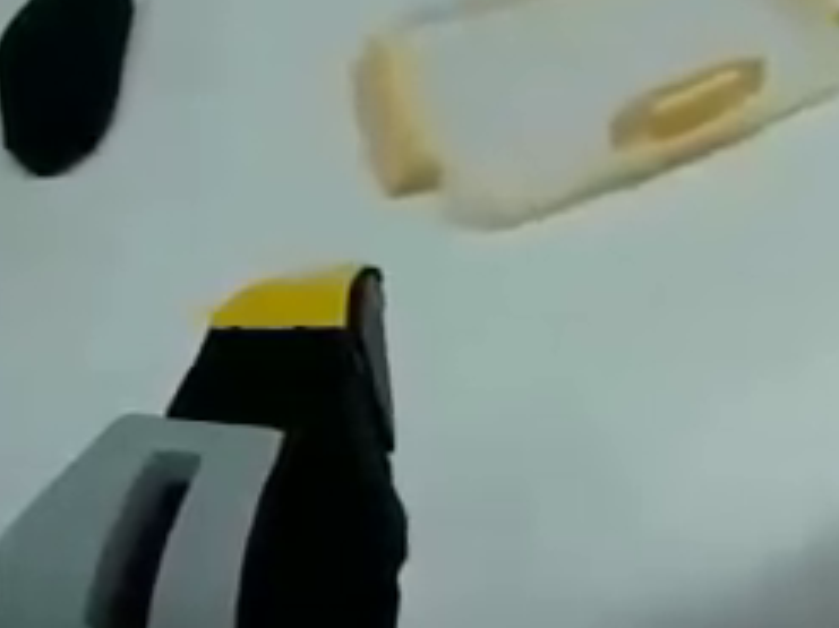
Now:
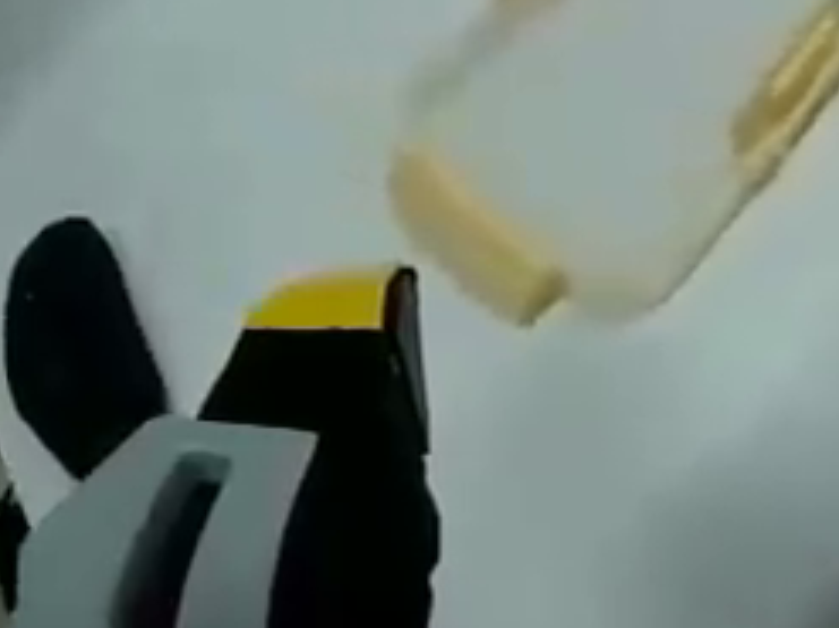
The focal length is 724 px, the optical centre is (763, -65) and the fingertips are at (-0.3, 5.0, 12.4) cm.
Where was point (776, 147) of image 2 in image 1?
[653, 158]
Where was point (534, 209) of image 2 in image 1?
[449, 125]
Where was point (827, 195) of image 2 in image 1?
[685, 213]
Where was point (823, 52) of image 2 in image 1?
[718, 100]
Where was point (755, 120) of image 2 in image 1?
[634, 125]
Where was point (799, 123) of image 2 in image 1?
[684, 151]
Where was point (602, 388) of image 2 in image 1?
[423, 264]
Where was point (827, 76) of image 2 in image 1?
[724, 125]
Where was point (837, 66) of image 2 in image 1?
[737, 121]
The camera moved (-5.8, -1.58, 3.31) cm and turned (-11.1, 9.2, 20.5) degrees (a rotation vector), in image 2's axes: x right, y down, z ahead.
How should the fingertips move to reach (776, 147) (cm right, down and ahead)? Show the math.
Match in image 1: (653, 158)
Lens distortion: small
Without the rotation = (653, 158) rotated by (11.1, -9.2, -20.5) degrees = (601, 62)
Disparity in x = 601 − 776 = -175 px
Pixels from centre = 601 − 763 = -162 px
Depth = (focal length × move right − pixels from centre × move ahead) ÷ disparity = (724 × (-5.8) − (-162) × 3.31) ÷ (-175) = (-4199.2 − (-536.22)) ÷ (-175) = -3662.98 ÷ (-175) = 20.9 cm
Right of the camera ≈ 0.4 cm
Down from the camera ≈ 6.3 cm
Offset = (right, down, depth) − fingertips = (0.4, 6.3, 20.9) − (-0.3, 5.0, 12.4) = (0.7, 1.3, 8.5) cm
Between the fingers? no
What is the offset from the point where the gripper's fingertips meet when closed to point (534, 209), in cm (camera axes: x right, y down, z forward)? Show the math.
Match in image 1: (449, 125)
Lens distortion: large, but it mostly cancels out here
Without the rotation = (449, 125) rotated by (11.1, -9.2, -20.5) degrees = (388, 113)
Disparity in x = 388 − 534 = -146 px
Pixels from centre = 388 − 763 = -375 px
Depth = (focal length × move right − pixels from centre × move ahead) ÷ disparity = (724 × (-5.8) − (-375) × 3.31) ÷ (-146) = (-4199.2 − (-1241.25)) ÷ (-146) = -2957.95 ÷ (-146) = 20.3 cm
Right of the camera ≈ -7.0 cm
Down from the camera ≈ 8.4 cm
Offset = (right, down, depth) − fingertips = (-7.0, 8.4, 20.3) − (-0.3, 5.0, 12.4) = (-6.7, 3.4, 7.9) cm
Between the fingers? no
